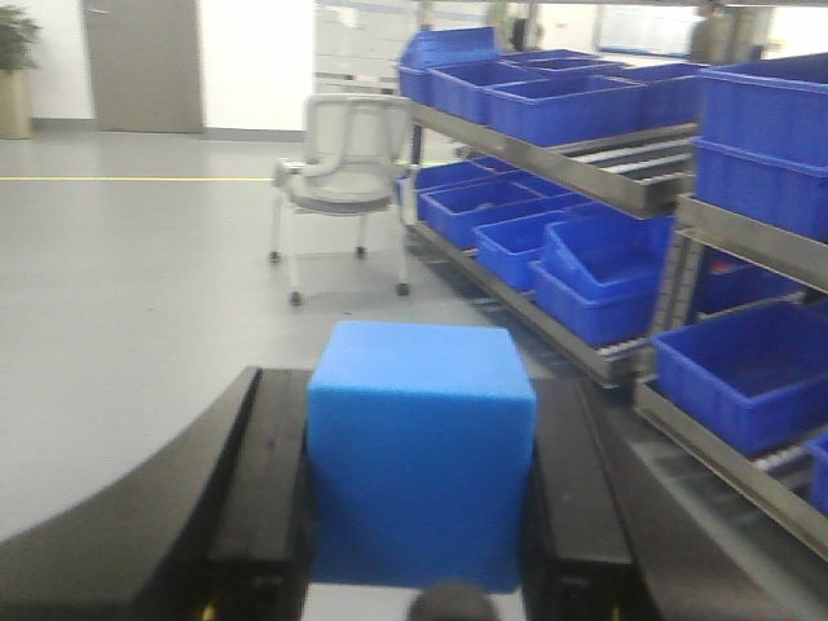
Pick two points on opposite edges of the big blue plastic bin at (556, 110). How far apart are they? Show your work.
Actual span ≈ 49.2 cm
Edges: (490, 119), (639, 101)
Span in pixels = √((639 − 490)² + (119 − 101)²) = 150 px
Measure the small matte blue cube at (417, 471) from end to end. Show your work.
Actual span ≈ 4.2 cm
Edges: (411, 586), (426, 325)
Span in pixels = √((426 − 411)² + (586 − 325)²) = 261 px
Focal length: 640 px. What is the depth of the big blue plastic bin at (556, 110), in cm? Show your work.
Depth = focal length × actual span ÷ span in pixels = 640 × 49.2 ÷ 150 = 209.9 cm
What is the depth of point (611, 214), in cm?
213.0
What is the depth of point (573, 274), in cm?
195.5
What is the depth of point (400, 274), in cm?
273.1
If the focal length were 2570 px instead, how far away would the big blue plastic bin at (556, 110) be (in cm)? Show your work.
Depth = focal length × actual span ÷ span in pixels = 2570 × 49.2 ÷ 150 = 843.0 cm
